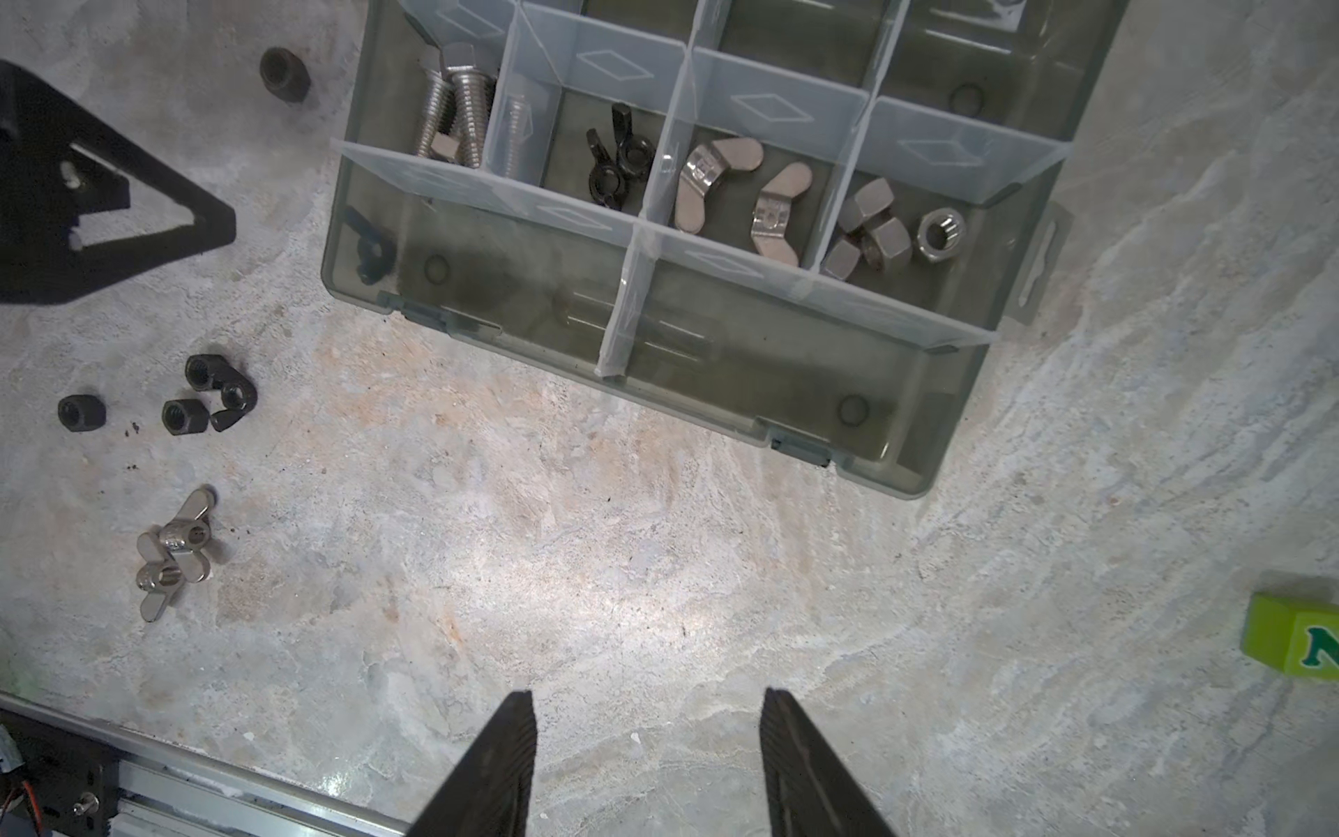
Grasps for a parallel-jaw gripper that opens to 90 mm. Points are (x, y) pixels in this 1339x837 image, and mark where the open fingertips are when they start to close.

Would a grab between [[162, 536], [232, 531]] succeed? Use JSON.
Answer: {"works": true}

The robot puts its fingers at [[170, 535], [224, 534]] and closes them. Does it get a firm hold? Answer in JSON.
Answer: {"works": true}

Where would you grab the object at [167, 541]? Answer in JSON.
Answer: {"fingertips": [[180, 492], [224, 584]]}

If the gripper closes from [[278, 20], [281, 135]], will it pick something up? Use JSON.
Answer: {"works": true}

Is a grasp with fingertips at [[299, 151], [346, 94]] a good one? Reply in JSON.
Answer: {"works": false, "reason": "misses"}

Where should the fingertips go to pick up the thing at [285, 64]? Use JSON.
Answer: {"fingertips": [[272, 118], [303, 38]]}

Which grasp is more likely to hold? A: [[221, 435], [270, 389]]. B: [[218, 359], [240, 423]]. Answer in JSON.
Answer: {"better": "A", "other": "too_narrow"}

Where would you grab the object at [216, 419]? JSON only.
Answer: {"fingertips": [[188, 333], [268, 439]]}

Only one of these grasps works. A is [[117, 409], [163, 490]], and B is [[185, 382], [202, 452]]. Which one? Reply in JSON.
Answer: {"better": "B", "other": "misses"}

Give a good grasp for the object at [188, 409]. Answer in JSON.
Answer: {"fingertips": [[172, 374], [213, 461]]}

